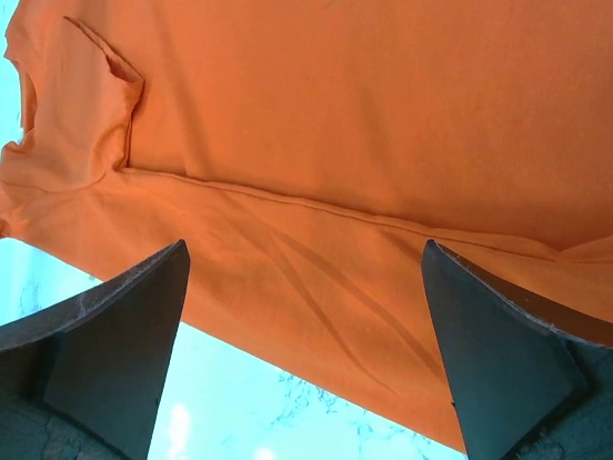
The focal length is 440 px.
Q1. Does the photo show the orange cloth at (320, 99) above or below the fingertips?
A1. Above

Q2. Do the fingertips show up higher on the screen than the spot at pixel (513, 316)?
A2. Yes

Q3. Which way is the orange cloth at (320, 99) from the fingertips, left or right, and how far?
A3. Right: 0.008 meters

